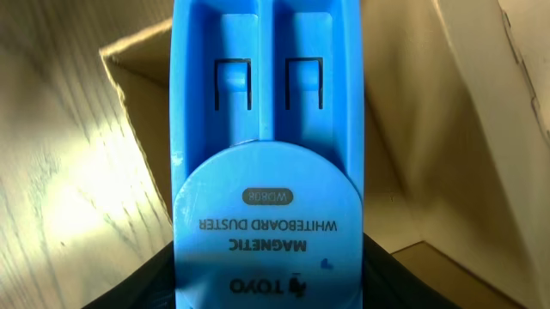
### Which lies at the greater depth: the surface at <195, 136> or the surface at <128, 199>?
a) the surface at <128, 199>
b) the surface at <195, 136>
a)

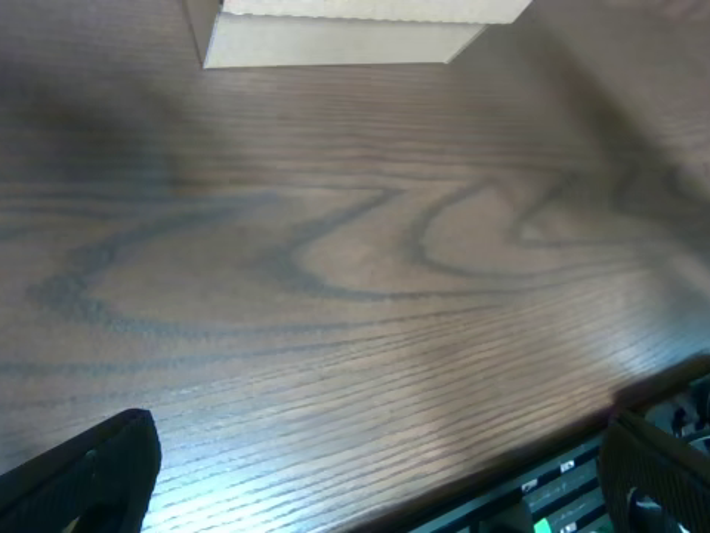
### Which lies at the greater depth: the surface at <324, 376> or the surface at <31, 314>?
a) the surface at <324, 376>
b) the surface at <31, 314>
a)

